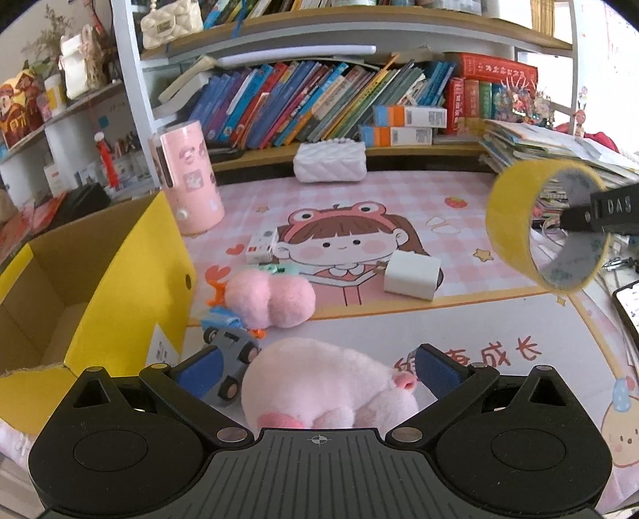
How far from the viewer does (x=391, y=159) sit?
550 mm

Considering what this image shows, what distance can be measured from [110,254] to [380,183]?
0.430 meters

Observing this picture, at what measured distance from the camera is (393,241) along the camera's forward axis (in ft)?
1.170

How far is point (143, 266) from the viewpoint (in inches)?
8.30

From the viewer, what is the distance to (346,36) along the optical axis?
50.3 cm

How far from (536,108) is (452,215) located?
0.402 m

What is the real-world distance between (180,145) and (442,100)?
0.520 metres

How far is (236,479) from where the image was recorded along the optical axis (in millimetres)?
45

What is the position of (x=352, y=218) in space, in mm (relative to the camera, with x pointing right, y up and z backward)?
(44, 79, -408)

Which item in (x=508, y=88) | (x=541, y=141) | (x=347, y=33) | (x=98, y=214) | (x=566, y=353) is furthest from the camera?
(x=347, y=33)

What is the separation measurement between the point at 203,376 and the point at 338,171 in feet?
1.421

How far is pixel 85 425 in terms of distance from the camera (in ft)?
0.165

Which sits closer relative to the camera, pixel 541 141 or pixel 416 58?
pixel 541 141

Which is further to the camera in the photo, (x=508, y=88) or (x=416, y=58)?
(x=416, y=58)

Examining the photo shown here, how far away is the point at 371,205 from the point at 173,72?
65.5cm

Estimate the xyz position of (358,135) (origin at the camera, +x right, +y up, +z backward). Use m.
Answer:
(0.078, 0.293, -0.574)

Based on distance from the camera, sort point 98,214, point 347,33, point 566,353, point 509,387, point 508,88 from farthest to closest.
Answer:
point 347,33, point 508,88, point 98,214, point 566,353, point 509,387

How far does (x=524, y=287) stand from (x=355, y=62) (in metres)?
0.509

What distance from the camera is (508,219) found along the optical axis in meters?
0.134

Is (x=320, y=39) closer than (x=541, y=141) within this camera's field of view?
No

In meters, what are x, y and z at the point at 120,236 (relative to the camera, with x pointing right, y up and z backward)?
(-0.237, 0.046, -0.292)

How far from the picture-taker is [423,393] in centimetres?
20.3

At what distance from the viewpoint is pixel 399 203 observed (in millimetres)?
430
